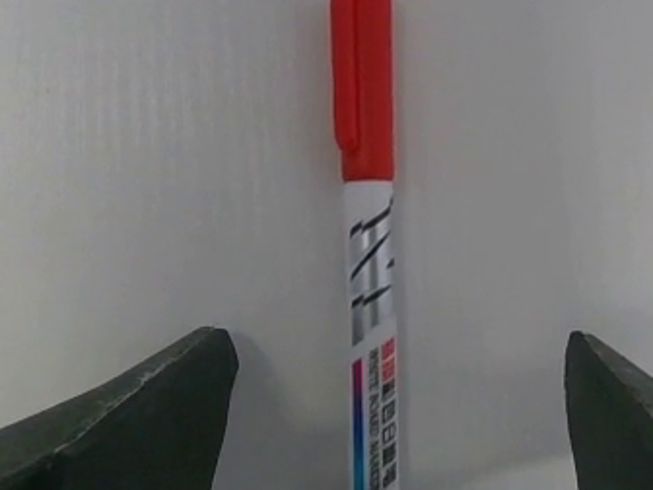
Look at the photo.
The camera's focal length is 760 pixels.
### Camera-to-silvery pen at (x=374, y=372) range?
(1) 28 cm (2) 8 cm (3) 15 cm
3

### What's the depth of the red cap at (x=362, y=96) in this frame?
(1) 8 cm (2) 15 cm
2

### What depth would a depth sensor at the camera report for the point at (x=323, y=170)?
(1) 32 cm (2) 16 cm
2

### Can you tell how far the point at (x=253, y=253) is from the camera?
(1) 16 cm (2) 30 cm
1

